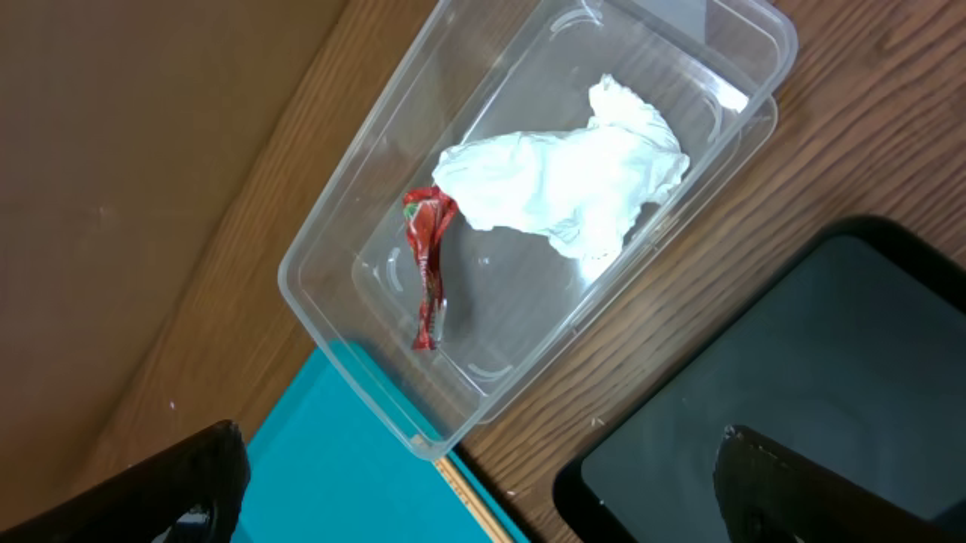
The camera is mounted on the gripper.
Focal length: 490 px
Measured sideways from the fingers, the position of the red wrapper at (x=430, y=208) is 1.6 in left.
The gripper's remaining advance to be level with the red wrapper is 12.2 in.
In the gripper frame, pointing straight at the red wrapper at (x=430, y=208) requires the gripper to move down.
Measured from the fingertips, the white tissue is 10.4 in away.
